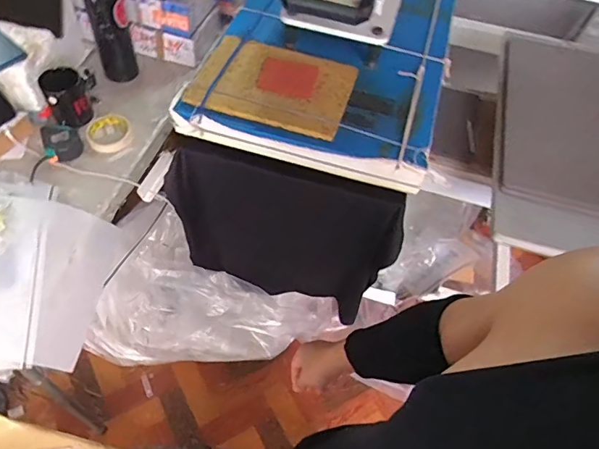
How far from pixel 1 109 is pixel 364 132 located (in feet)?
2.411

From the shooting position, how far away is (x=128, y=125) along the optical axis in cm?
100.6

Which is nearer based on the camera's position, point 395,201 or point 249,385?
point 395,201

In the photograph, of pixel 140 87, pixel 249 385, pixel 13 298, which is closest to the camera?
pixel 13 298

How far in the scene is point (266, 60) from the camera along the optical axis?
803 mm

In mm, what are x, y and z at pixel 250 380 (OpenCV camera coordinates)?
(-163, 522, 1535)

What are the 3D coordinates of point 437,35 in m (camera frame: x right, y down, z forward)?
(0.322, -0.440, 1.083)

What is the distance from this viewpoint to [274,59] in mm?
815

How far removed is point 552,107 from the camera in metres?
1.314

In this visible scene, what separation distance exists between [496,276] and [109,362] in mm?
1368

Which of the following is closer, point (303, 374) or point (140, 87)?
point (303, 374)

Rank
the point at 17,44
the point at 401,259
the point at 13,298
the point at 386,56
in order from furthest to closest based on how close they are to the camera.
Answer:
1. the point at 401,259
2. the point at 17,44
3. the point at 386,56
4. the point at 13,298

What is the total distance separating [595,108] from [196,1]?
43.52 inches

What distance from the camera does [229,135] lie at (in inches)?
29.83

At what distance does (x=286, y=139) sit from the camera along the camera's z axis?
73.4 centimetres

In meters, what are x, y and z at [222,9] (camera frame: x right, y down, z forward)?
(-0.207, -0.577, 1.231)

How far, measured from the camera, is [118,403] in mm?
1447

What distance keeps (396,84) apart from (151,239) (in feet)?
2.507

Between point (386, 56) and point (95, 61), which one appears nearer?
point (386, 56)

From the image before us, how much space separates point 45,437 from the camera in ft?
3.127

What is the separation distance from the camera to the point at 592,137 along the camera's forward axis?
55.98 inches

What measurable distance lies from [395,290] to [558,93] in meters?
0.703

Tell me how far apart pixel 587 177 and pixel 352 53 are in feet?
3.887
